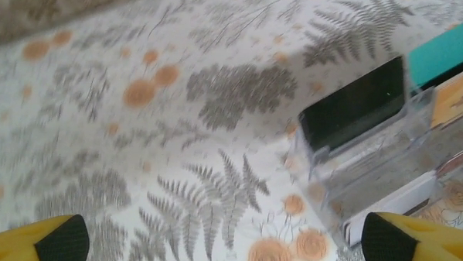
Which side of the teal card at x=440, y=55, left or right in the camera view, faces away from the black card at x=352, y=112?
right

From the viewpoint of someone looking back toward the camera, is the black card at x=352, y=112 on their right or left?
left

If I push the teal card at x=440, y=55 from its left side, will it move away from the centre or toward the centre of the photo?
away from the centre

